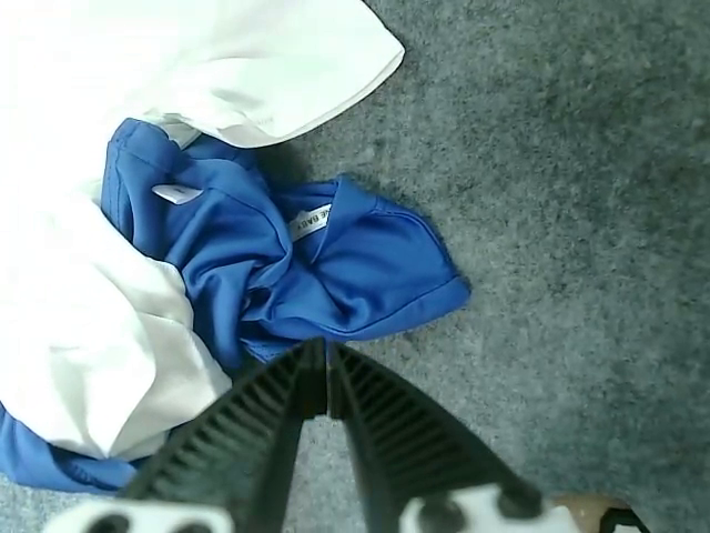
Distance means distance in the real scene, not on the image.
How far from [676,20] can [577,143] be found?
6.5 centimetres

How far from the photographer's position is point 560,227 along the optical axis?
23.5cm

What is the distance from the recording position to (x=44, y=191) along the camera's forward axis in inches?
8.70

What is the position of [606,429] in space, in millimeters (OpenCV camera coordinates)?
(121, 77, 240)

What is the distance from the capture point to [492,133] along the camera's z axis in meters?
0.235

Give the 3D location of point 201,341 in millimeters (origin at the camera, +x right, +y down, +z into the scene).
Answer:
(-71, 35, 236)

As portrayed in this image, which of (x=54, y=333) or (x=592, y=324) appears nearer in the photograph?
(x=54, y=333)

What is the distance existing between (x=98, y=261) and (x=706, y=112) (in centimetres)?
27.0

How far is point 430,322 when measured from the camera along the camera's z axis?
0.817 ft

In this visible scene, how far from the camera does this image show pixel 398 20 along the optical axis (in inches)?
9.23

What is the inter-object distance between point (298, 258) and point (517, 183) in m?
0.109

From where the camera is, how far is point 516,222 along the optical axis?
0.780 ft

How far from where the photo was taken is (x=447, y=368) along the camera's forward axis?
0.820 feet

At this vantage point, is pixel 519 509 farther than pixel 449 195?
No

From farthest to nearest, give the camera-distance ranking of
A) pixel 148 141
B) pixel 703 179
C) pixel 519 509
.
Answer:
pixel 703 179 > pixel 148 141 > pixel 519 509

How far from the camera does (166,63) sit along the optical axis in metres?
0.235

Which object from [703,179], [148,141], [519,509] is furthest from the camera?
[703,179]

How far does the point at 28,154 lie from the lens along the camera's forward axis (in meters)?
0.238

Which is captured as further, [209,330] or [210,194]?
[209,330]

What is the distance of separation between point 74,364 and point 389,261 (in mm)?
141

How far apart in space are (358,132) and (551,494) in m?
0.200

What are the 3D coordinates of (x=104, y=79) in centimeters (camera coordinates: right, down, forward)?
(-11.8, -8.9, 23.9)

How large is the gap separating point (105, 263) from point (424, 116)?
15.7 centimetres
